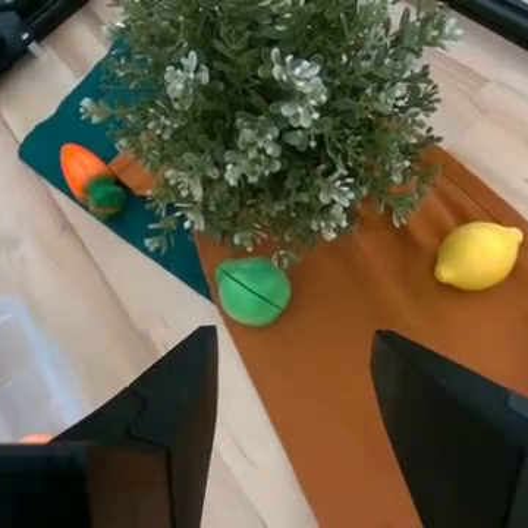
Tell me how far into the scene the plant at (276,103) sits, measured from the camera.
A. 8.1 inches B. 12.2 inches
A
From the jaws, how far left or right is the orange cloth at (437,320)?
A. 4.8 inches to the left B. 4.8 inches to the right
B
From the fingertips, how far forward (along the gripper axis) is the orange cloth at (437,320)?
A. 1.8 inches B. 15.7 inches C. 3.7 inches D. 7.6 inches
D
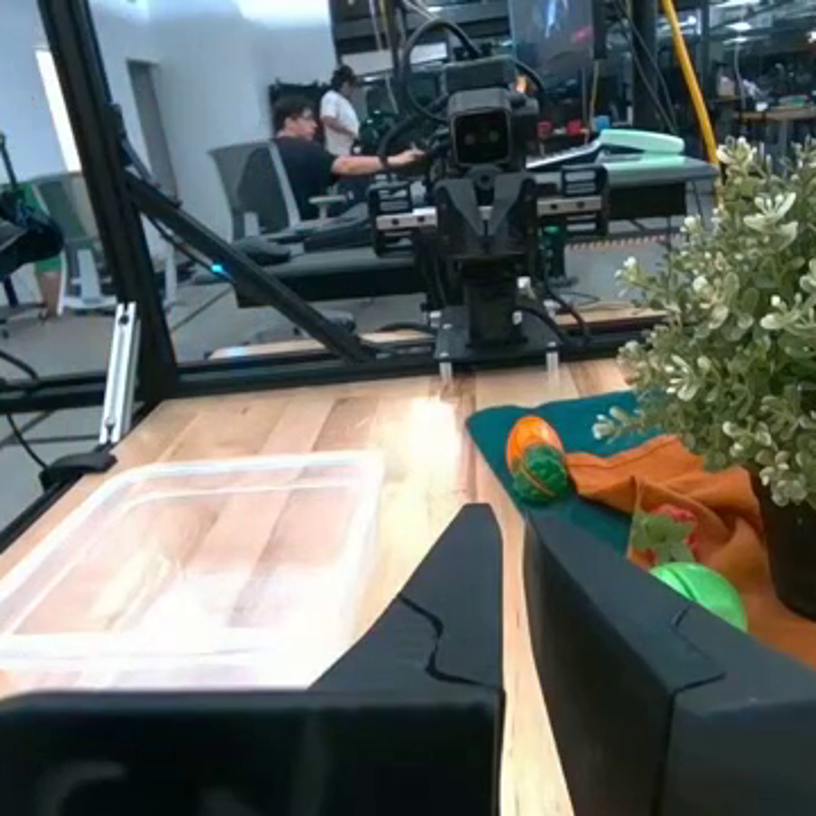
Tell me how far into the scene the orange carrot at (538,461) sits, measured from the camera.
A. 9.8 inches B. 19.0 inches
B
From the jaws, how far left or right is the orange carrot at (538,461)?
A. 2.5 inches to the left B. 2.5 inches to the right
B
